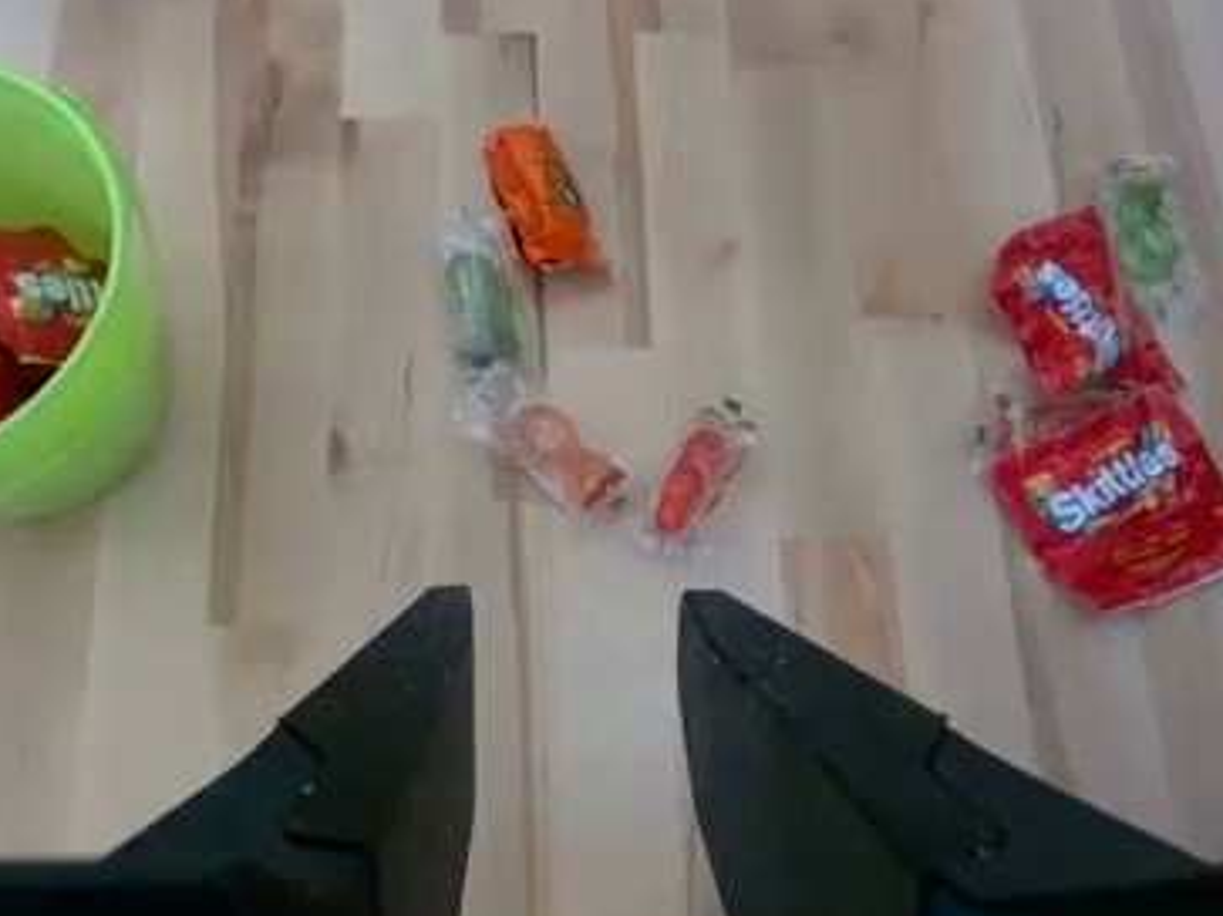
[INFO] direct distance the red candy packet at pixel (1113, 489)–the orange packet at pixel (527, 170) (centimeters): 26.1
[INFO] the red candy packet at pixel (1113, 489) width, estimated (centimeters): 8.2
